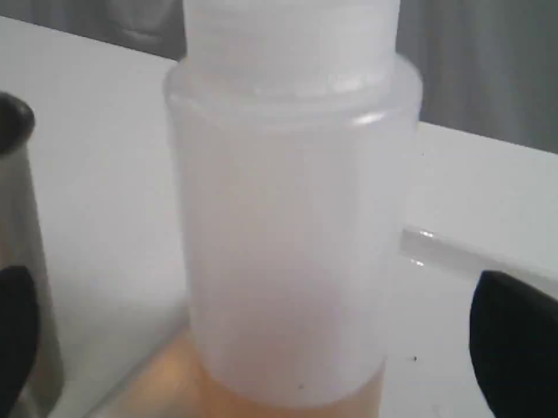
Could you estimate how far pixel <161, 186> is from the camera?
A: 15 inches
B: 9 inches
A: 15 inches
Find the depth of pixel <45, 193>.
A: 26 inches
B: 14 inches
B: 14 inches
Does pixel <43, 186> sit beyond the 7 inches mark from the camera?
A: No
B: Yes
B: Yes
